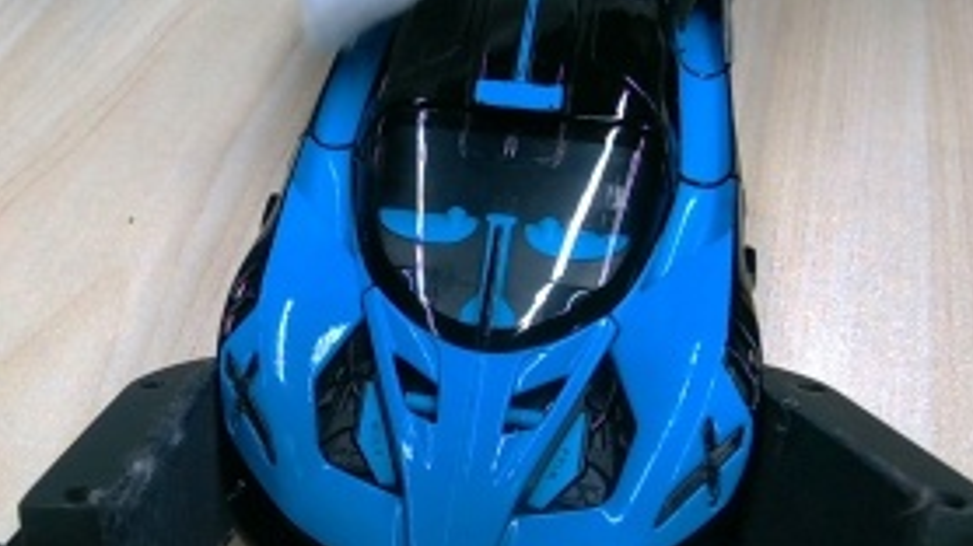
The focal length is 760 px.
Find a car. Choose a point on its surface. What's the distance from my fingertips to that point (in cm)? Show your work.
Where the fingertips would meet: at (471, 404), depth ≈ 11.2 cm
Car: at (488, 348), depth ≈ 8.2 cm
Ahead = object depth − fingertip depth = 8.2 − 11.2 = -3.0 cm
Right of the fingertips ≈ -0.1 cm
Down from the fingertips ≈ -0.8 cm
Distance = √(ahead² + right² + down²) = √((-3.0)² + (-0.1)² + (-0.8)²) = 3.1 cm
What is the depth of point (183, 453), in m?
0.076
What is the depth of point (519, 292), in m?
0.084
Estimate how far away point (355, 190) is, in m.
0.091
